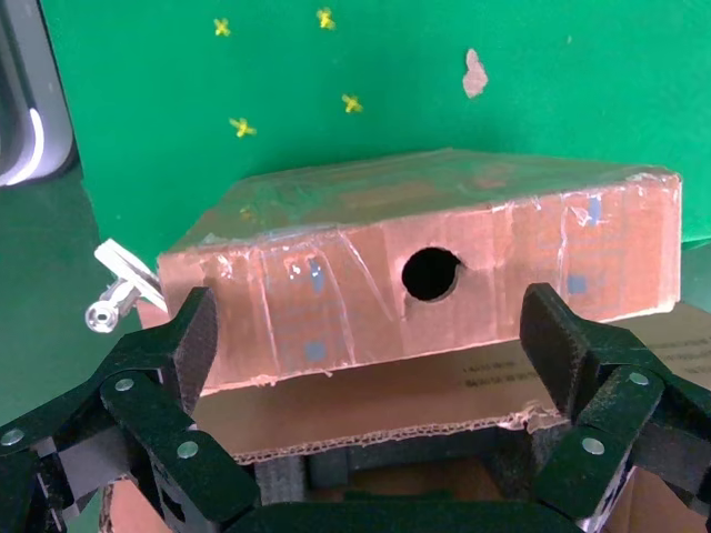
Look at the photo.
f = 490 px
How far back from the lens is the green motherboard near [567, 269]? No green motherboard visible.
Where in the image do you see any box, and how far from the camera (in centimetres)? [332, 295], 15.2 centimetres
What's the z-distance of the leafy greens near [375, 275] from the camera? Not in frame.
